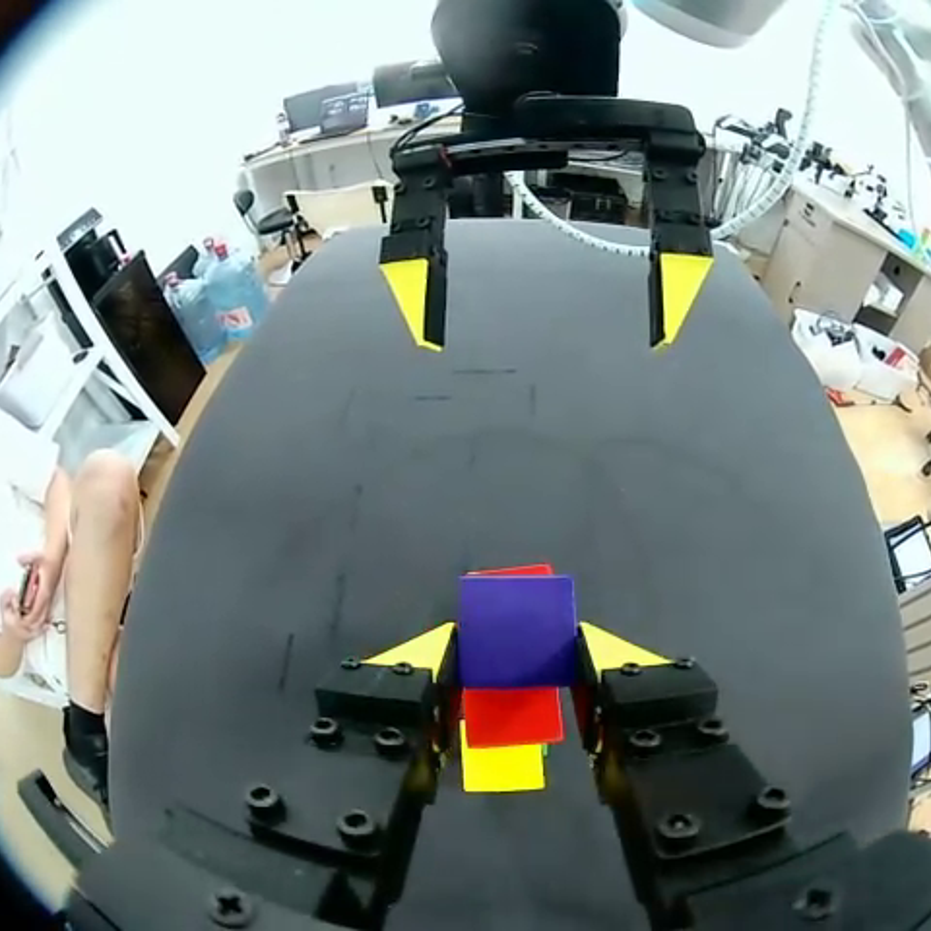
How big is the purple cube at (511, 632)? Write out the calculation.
Physical size ≈ 3.1 cm
Endpoints: (458, 632), (575, 632)
Size in pixels = 575 - 458 = 117 px
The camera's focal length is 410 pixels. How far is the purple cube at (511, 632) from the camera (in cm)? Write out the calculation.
Distance = focal length * physical size / size in pixels = 410 * 3.1 / 117 = 10.9 cm
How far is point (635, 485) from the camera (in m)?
0.30
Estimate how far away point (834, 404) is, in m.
1.44
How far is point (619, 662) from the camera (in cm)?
8.4
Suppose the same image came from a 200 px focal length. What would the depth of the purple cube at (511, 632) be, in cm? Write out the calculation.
Distance = focal length * physical size / size in pixels = 200 * 3.1 / 117 = 5.3 cm
